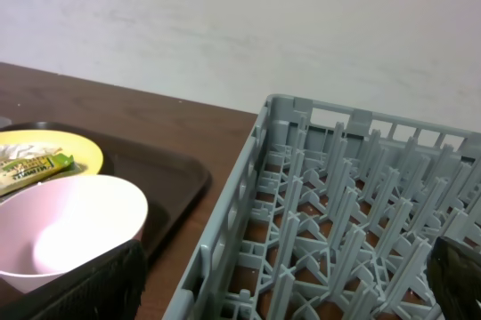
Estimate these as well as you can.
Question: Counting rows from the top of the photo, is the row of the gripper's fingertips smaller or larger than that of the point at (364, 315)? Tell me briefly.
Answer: The row number is smaller for the gripper's fingertips.

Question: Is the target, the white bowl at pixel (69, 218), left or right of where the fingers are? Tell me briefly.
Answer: It's left for the white bowl.

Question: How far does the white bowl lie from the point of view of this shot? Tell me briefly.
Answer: Maybe 278 mm.

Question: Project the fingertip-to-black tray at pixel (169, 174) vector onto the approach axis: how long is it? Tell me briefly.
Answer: 274 mm or so.

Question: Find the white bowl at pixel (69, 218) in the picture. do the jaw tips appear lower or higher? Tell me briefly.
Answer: The jaw tips are lower in the picture.

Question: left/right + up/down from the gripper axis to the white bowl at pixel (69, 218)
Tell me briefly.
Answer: Shift 207 mm to the left and 97 mm down.

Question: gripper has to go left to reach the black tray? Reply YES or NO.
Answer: YES.

